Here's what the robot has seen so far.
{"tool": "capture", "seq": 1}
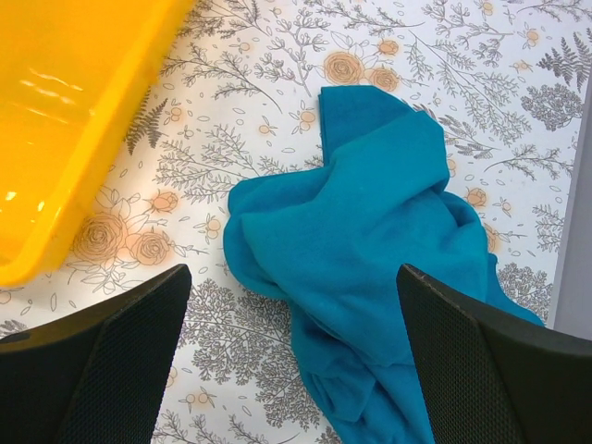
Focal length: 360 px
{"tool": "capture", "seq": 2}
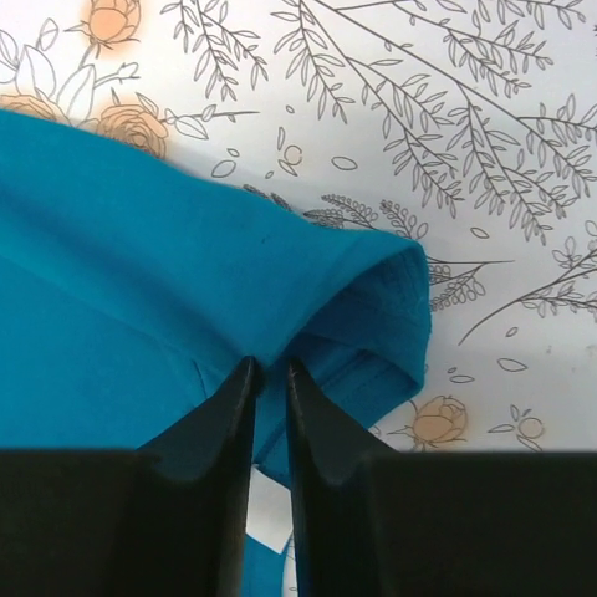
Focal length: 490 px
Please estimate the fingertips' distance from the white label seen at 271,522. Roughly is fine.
Around 3 inches, I'd say.
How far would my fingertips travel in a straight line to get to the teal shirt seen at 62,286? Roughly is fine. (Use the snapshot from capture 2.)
The gap is 3 inches.
